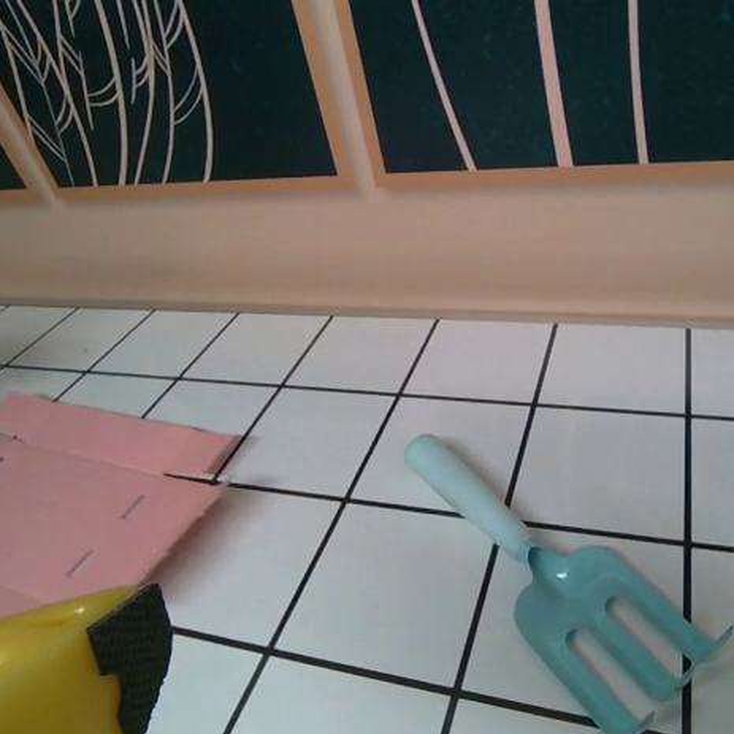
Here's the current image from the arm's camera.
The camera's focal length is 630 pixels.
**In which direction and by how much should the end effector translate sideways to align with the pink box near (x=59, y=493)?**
Left by 10.9 inches

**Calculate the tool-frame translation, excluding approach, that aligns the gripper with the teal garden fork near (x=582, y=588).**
Right by 2.4 inches; down by 6.1 inches

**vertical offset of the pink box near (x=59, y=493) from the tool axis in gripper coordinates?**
Down by 7.3 inches

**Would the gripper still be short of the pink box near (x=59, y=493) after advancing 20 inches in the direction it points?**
No

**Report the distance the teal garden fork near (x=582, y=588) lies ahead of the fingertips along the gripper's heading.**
6.5 inches

